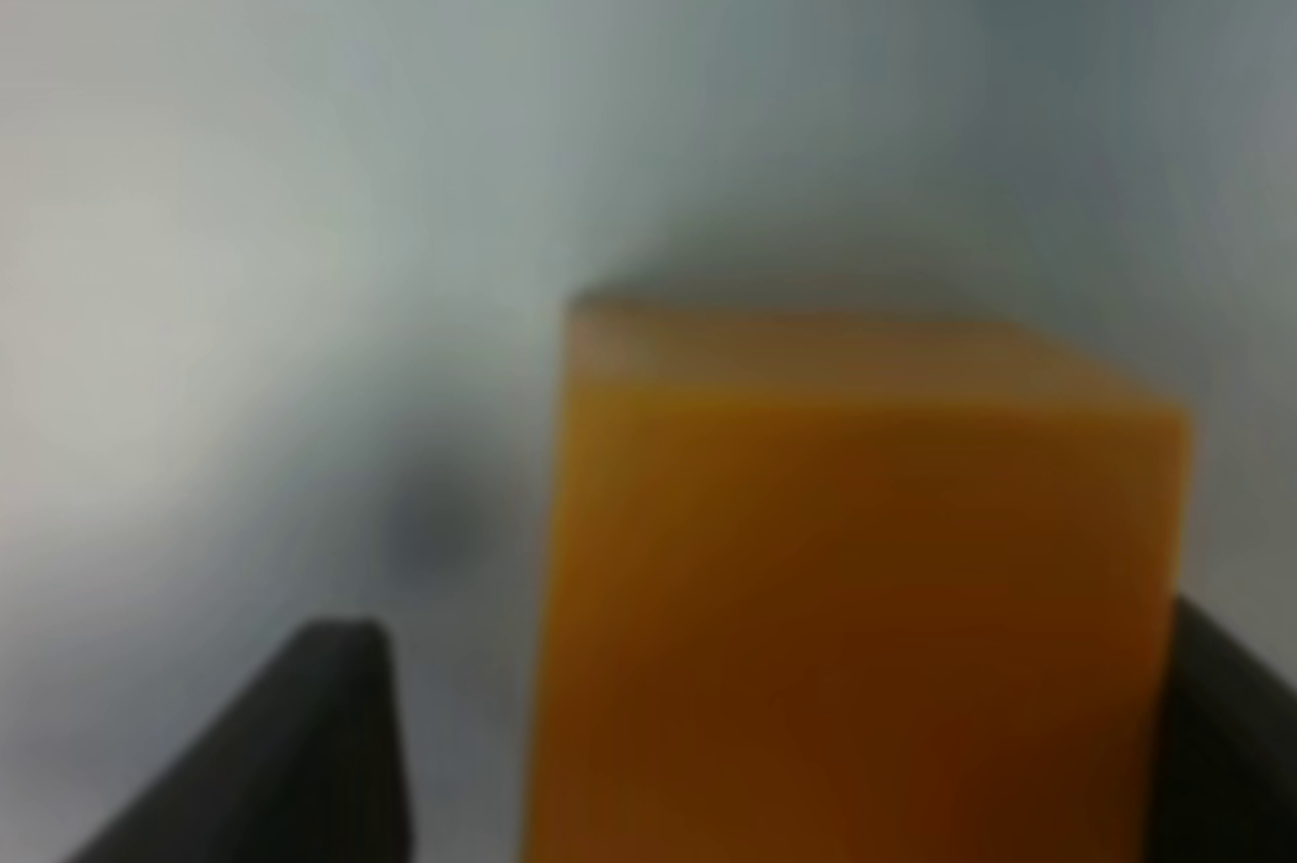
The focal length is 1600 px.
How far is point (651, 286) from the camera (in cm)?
12.8
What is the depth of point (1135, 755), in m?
0.104
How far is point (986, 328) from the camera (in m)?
0.128
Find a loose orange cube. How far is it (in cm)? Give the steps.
Position in the image: (856, 574)
Edge pixels: (548, 606), (1167, 649)
Size in pixels = √((1167 − 548)² + (649 − 606)²) = 620 px
Physical size ≈ 3.9 cm
Distance = focal length × physical size / size in pixels = 1600 × 3.9 / 620 = 10.1 cm
